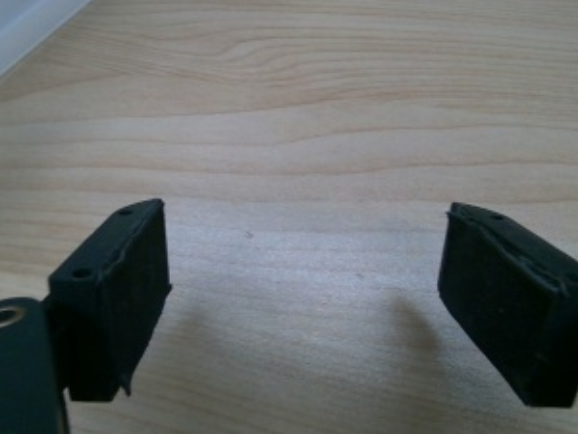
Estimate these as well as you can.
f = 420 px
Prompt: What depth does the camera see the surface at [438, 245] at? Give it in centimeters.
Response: The surface at [438, 245] sits about 12.3 cm away.

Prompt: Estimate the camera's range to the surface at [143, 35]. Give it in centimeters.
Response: It's 16.9 cm away.

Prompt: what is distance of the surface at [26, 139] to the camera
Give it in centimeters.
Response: 14.0 cm from the camera.

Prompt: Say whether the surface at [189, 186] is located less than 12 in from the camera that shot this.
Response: Yes

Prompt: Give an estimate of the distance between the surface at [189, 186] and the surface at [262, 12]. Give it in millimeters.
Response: It comes to 92 mm.

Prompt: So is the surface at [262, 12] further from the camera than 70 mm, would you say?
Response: Yes

